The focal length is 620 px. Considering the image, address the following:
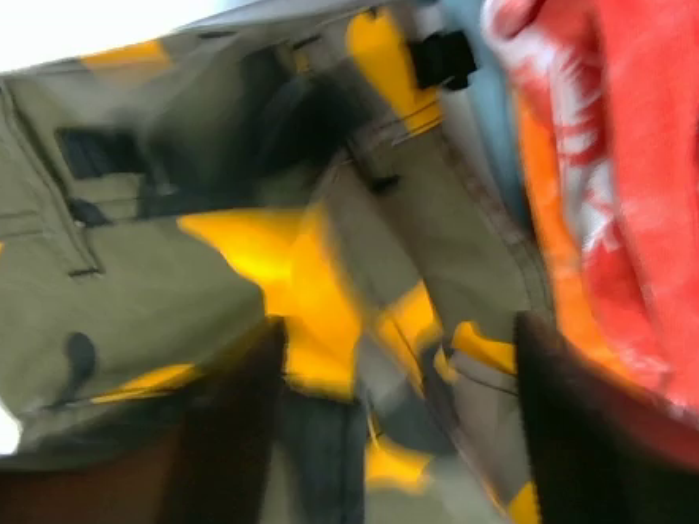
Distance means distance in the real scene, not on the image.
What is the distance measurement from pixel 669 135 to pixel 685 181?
1.7cm

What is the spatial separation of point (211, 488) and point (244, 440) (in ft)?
0.059

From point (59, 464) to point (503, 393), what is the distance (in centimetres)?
22.8

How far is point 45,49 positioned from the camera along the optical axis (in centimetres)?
23.0

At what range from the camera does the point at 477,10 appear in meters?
0.221

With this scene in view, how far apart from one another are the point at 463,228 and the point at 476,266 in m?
0.016

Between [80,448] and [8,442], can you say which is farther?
[8,442]

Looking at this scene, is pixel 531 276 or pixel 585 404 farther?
pixel 531 276

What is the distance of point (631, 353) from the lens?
230 millimetres

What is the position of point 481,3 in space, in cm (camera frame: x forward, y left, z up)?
(22.0, -4.8, 9.4)

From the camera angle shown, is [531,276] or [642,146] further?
[531,276]

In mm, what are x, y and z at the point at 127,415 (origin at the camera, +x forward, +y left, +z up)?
(92, 31, -22)

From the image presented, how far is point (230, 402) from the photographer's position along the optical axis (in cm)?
10.3

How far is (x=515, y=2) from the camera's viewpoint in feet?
0.570

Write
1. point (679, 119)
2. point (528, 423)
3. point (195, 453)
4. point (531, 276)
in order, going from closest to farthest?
point (195, 453)
point (528, 423)
point (679, 119)
point (531, 276)

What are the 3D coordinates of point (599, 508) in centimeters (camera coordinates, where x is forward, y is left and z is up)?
(8.1, -3.3, -3.3)

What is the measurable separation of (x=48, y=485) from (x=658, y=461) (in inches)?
2.30

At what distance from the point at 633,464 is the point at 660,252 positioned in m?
0.136

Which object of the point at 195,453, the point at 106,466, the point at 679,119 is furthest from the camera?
the point at 679,119

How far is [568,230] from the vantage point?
0.222 m

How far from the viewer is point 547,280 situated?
0.243m

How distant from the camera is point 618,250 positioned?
8.18 inches

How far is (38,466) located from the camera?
65 mm
